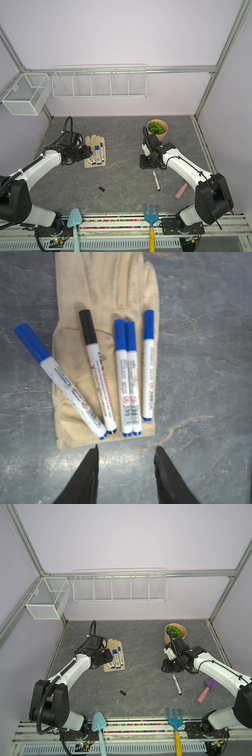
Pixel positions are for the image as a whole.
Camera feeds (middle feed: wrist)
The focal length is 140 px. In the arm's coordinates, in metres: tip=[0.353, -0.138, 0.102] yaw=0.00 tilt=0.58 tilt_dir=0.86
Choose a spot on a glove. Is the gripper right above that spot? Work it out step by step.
Glove: pixel (104, 285)
Spot straight below the gripper: (96, 421)
Gap right in the image ~ 0.014 m
Gap up in the image ~ 0.151 m
Image right, in the arm's axes = (cos(yaw), sin(yaw)) = (cos(0.00), sin(0.00)) = (1.000, 0.000)
Image up, in the arm's axes = (-sin(yaw), cos(yaw)) = (0.000, 1.000)
Move = gap right * image right + gap up * image up = 0.014 * (1.000, 0.000) + 0.151 * (0.000, 1.000) = (0.014, 0.151) m
Goal = tip + move = (0.353, -0.138) + (0.014, 0.151) = (0.367, 0.013) m
Distance to move = sqrt(0.014**2 + 0.151**2) = 0.152 m
Lined up (within 0.02 m)? 0.152 >= 0.02, so no
